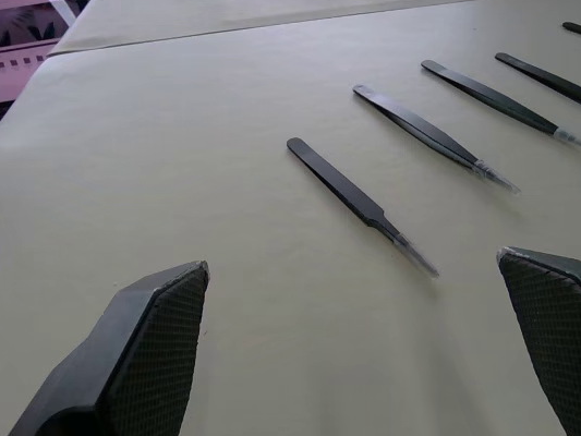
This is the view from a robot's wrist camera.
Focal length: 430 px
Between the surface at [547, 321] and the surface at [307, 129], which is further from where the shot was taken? The surface at [307, 129].
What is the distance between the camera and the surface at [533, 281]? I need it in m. 0.084 m.
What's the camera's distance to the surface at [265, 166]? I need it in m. 0.209 m.
